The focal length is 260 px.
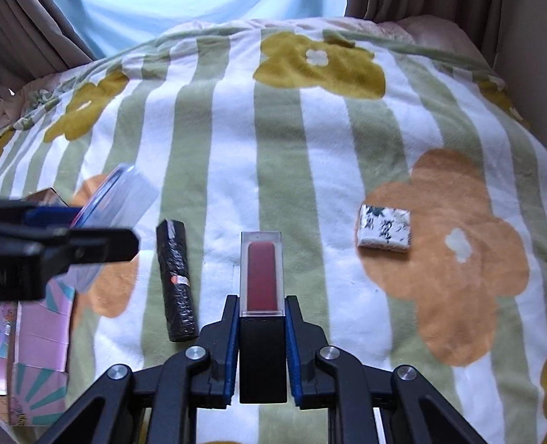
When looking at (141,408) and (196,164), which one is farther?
(196,164)

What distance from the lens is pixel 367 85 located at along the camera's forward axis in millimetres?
361

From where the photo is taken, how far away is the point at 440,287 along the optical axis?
0.770 feet

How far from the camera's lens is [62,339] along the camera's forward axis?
214 millimetres

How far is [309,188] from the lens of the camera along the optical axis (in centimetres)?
31.1

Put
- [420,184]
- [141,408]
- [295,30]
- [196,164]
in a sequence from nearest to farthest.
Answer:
[141,408] → [420,184] → [196,164] → [295,30]

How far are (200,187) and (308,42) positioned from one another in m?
0.38

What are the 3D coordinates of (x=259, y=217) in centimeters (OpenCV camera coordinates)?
(-1.6, -0.5, 30.2)

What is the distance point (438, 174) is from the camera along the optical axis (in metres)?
0.29

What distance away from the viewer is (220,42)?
46.9 cm

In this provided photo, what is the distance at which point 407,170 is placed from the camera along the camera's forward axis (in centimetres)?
30.5

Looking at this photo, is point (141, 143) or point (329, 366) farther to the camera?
point (141, 143)

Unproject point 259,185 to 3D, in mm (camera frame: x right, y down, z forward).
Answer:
(-17, -46, 320)

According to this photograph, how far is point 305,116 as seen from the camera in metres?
0.34

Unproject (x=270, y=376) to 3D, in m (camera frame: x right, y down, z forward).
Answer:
(-0.001, 0.061, 0.088)

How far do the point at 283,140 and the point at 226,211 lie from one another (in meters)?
0.13

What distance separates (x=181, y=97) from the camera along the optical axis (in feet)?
1.26

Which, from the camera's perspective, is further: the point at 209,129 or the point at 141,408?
the point at 209,129

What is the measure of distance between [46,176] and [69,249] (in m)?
0.45

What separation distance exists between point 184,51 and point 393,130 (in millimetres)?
483

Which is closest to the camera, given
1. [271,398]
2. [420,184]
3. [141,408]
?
[141,408]

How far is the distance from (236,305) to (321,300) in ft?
0.55

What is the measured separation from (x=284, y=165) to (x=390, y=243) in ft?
0.54
